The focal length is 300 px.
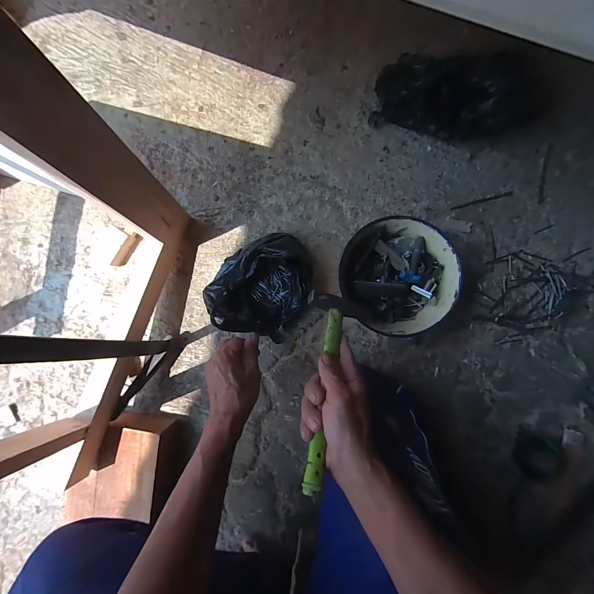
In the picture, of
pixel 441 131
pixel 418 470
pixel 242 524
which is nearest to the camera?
pixel 418 470

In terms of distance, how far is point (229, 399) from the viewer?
15.13 inches

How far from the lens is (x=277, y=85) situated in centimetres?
55.2

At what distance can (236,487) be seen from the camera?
1.817 feet

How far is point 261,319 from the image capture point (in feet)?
1.733

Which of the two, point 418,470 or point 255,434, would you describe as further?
point 255,434

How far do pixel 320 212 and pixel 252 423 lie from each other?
412mm

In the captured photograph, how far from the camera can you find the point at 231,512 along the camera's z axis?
555mm

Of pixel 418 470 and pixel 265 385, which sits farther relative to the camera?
pixel 265 385

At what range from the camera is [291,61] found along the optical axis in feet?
1.810

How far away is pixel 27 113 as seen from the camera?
24.7 cm

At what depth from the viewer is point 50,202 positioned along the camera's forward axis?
578 millimetres

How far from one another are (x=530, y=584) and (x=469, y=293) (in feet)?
1.679

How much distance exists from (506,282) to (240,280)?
0.471m

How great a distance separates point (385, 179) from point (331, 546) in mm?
562

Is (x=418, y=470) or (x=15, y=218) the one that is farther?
(x=15, y=218)

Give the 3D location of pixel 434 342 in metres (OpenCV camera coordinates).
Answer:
(0.250, 0.083, 0.536)

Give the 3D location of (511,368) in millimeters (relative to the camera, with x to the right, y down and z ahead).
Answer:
(382, 128, 526)

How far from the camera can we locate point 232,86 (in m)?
0.559

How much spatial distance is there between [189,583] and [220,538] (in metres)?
0.322

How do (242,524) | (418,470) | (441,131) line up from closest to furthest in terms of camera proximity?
(418,470) < (441,131) < (242,524)

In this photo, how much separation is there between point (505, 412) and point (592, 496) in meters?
0.206

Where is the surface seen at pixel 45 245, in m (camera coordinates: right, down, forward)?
(-0.492, -0.100, 0.580)
